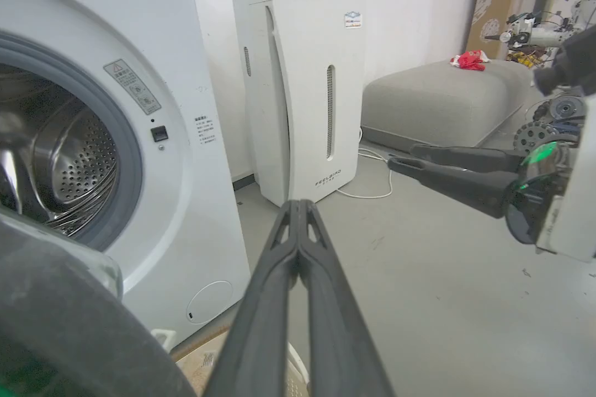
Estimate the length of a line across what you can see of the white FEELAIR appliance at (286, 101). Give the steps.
Actual size ≈ 39.5 cm
Endpoints: (246, 103), (361, 100)
Apparent size = √((361 − 246)² + (103 − 100)²) = 115 px
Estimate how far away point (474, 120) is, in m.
1.113
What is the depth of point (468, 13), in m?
1.904
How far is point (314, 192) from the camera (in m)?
1.011
